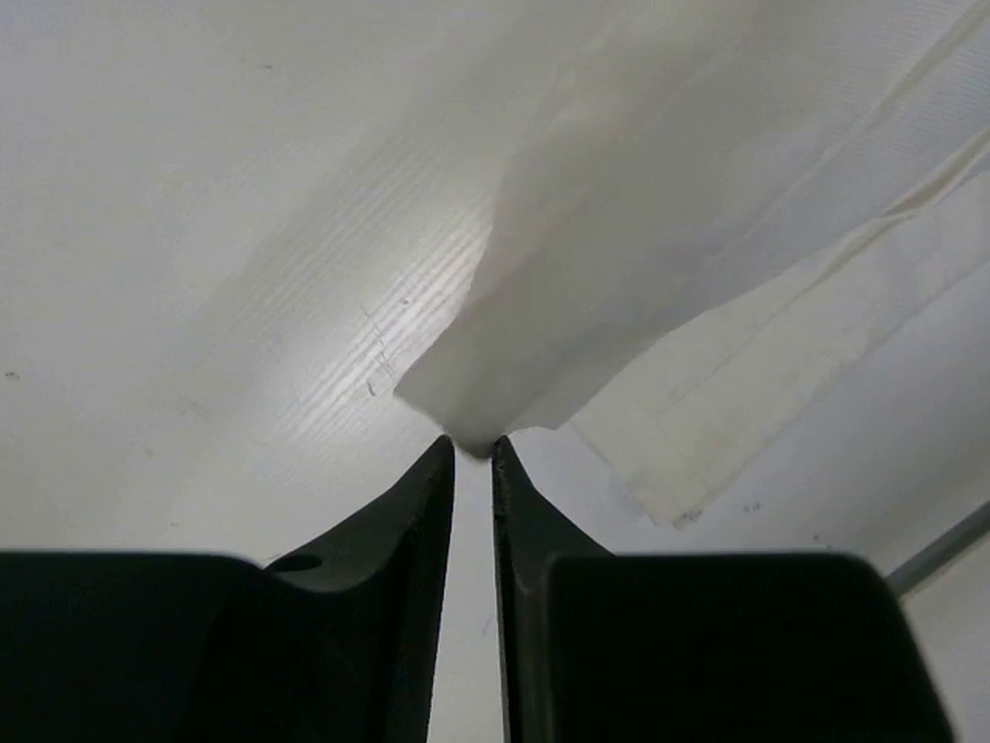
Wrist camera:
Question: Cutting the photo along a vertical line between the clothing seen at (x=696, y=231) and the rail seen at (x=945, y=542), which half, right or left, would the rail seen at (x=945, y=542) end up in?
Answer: right

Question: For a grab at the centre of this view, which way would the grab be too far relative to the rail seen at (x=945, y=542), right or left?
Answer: left

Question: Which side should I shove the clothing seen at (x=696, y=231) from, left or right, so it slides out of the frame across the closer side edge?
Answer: left

